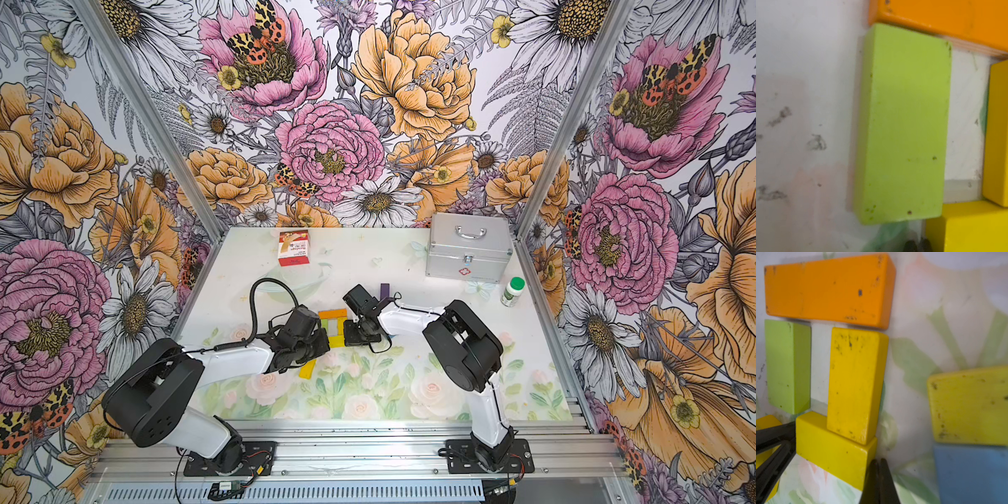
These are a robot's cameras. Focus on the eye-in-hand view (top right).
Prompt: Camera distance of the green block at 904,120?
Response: 0.079 m

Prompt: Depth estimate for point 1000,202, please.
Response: 0.095 m

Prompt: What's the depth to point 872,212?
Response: 0.077 m

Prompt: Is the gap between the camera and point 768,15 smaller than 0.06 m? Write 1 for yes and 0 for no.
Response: 0

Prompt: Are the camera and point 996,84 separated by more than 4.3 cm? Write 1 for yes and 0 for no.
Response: 1

